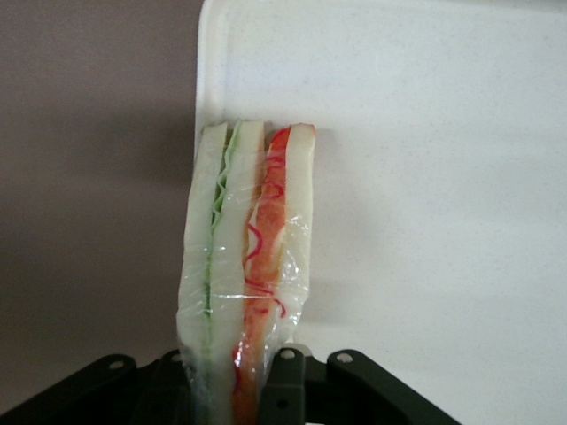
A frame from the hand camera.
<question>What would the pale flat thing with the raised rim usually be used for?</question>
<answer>Carrying or holding items</answer>
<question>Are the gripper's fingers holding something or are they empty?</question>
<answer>They appear to be closed around the wrapped item between them.</answer>
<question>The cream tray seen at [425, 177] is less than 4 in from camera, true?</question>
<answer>No</answer>
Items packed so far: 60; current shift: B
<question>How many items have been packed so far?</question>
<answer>60 items</answer>
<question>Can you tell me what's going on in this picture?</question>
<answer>A black gripper is at a sandwich in clear wrapping, with green and red fillings, over a pale tray on a brownish surface.</answer>
